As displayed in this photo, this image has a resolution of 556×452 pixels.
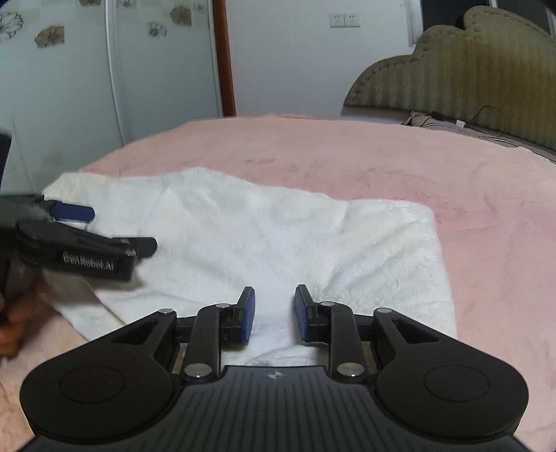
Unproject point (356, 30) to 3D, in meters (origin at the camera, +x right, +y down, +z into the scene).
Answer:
(0.425, -1.073, 1.023)

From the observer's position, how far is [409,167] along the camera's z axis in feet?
1.19

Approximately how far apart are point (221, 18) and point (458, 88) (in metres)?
1.43

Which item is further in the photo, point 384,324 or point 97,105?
point 97,105

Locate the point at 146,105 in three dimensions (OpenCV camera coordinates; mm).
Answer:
(-606, -598, 1002)

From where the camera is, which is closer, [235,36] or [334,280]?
[334,280]

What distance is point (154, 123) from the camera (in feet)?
3.55

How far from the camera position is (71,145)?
0.70 m

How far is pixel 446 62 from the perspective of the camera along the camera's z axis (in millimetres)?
875

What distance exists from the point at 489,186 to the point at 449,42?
3.722 ft

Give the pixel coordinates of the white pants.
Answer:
(278, 243)

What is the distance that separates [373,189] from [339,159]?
115 millimetres

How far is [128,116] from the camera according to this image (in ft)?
3.04

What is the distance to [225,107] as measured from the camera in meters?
1.54

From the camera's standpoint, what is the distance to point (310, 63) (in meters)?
1.23

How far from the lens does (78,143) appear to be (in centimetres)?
72.9

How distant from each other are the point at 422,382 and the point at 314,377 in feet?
0.09

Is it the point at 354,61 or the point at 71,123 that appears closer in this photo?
the point at 71,123
